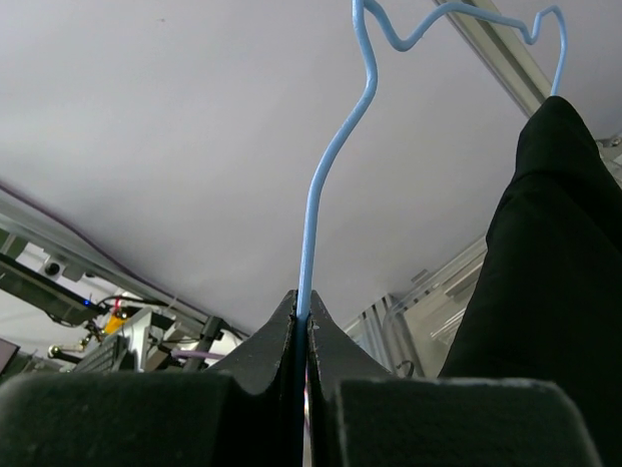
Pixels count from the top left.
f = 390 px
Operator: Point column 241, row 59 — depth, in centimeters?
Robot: 56.0 cm
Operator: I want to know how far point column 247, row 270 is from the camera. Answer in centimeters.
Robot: 79.2 cm
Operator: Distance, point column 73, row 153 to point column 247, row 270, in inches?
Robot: 14.3 in
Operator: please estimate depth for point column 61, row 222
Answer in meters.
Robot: 0.705 m
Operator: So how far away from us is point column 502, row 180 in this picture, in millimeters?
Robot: 696 mm
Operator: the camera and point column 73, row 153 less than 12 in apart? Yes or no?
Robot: no
